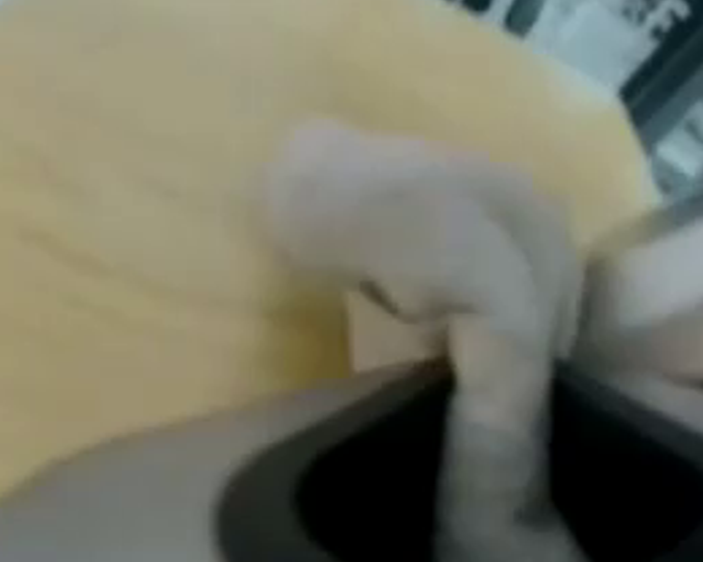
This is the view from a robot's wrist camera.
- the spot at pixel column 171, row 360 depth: 186mm
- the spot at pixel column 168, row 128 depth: 227mm
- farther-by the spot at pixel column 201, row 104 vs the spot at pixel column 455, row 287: 142mm
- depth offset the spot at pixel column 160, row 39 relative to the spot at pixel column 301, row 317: 41mm
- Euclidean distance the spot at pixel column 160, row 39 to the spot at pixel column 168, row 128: 80mm
